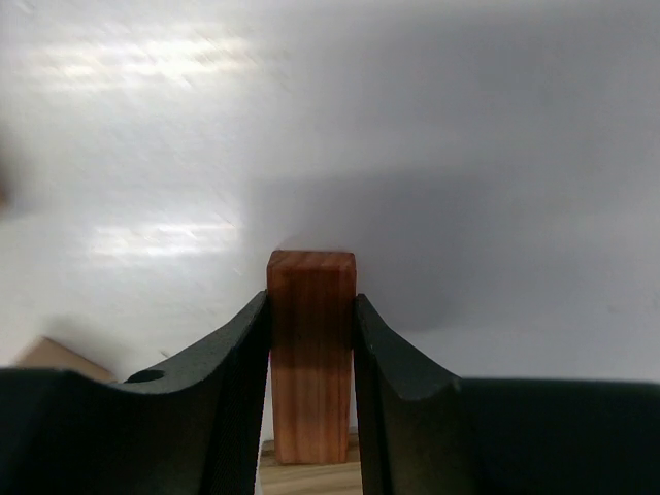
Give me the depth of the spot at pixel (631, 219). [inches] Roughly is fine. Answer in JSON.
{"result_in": 6}
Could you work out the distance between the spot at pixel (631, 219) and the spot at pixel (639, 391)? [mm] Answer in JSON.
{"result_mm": 136}
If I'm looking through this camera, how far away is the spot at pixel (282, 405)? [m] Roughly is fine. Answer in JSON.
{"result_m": 0.15}
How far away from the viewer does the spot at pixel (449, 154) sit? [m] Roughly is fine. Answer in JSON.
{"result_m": 0.13}
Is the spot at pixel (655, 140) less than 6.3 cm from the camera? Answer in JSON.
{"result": false}
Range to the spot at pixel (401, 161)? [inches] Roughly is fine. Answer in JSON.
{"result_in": 5}
